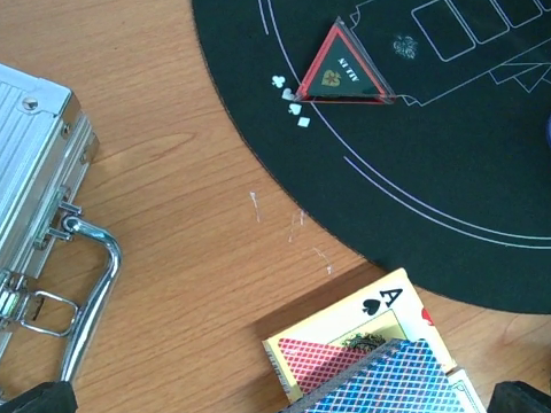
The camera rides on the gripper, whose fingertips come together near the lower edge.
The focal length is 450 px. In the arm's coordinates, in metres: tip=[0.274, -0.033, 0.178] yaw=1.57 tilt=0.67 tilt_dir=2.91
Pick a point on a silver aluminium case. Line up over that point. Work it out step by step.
Silver aluminium case: pixel (6, 142)
Spot straight below the gripper: (230, 371)
Error right in the picture ≈ -0.106 m
Error up in the picture ≈ 0.101 m
Picture right, in the arm's axes = (cos(yaw), sin(yaw)) = (cos(1.57), sin(1.57)) = (0.001, 1.000)
Picture up, in the arm's axes = (-sin(yaw), cos(yaw)) = (-1.000, 0.001)
Move = error right * picture right + error up * picture up = -0.106 * (0.001, 1.000) + 0.101 * (-1.000, 0.001) = (-0.101, -0.106) m
New position = tip + move = (0.274, -0.033) + (-0.101, -0.106) = (0.173, -0.139) m
Distance to move = sqrt((-0.101)^2 + (-0.106)^2) = 0.146 m
Already lined up (within 0.02 m)? 0.146 >= 0.02, so no
